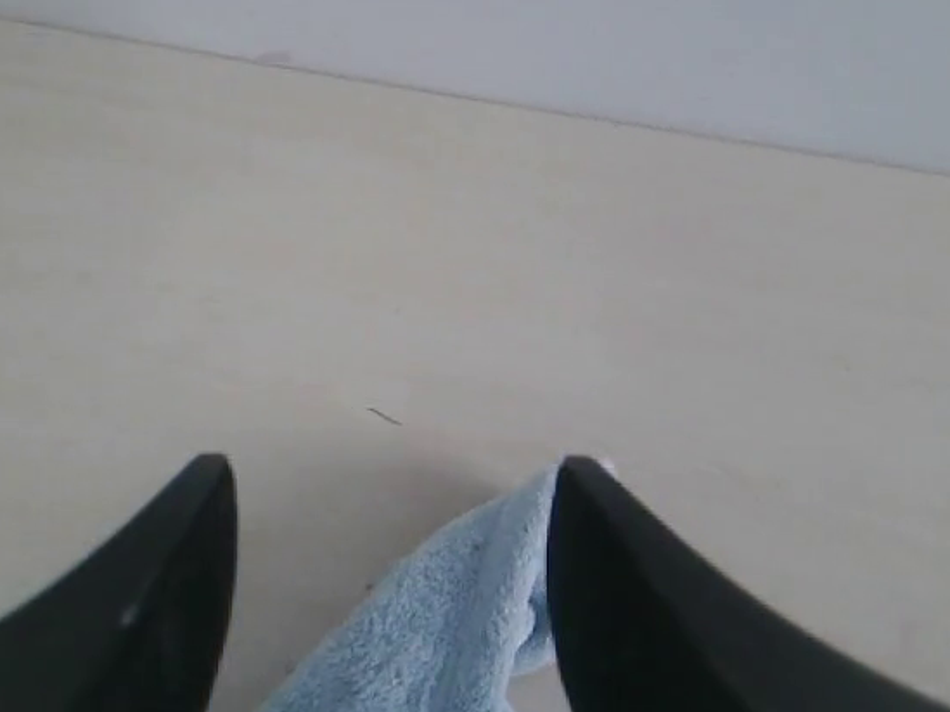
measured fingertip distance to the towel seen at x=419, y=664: 250 millimeters.
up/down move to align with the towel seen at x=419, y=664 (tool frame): 186 millimeters down.
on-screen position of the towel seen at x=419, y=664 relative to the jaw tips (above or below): Below.
